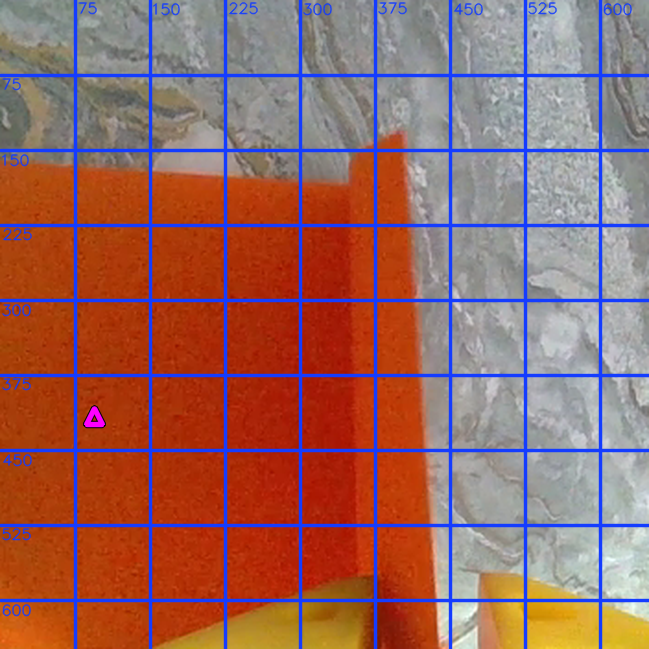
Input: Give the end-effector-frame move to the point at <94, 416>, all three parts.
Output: left: 5.4 cm, up: 1.1 cm, forward: 3.0 cm
